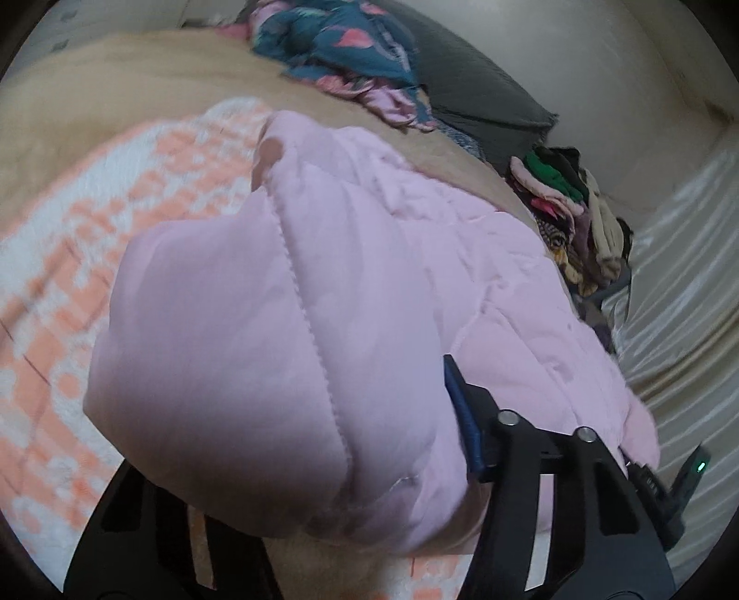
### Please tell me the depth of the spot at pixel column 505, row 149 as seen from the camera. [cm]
150.2cm.

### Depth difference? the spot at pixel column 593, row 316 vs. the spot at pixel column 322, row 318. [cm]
117.5cm.

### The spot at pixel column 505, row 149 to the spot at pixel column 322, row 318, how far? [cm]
193.1cm.

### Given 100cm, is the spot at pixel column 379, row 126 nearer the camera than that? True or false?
True.

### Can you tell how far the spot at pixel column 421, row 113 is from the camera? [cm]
98.3cm.

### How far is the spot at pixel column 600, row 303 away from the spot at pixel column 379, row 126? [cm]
167.7cm.

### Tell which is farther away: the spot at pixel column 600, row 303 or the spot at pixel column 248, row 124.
The spot at pixel column 600, row 303.

